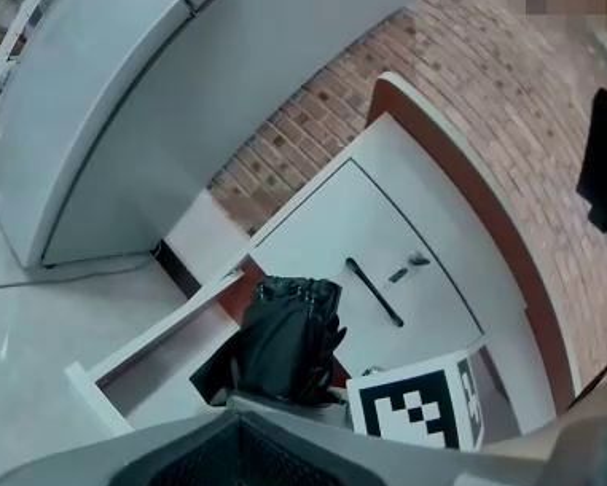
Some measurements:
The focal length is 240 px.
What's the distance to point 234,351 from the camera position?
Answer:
7.4 inches.
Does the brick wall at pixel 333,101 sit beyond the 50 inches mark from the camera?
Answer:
No.
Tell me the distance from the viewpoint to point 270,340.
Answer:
7.0 inches.
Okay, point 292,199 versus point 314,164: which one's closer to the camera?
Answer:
Point 292,199.
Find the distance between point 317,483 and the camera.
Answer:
2.1 inches.
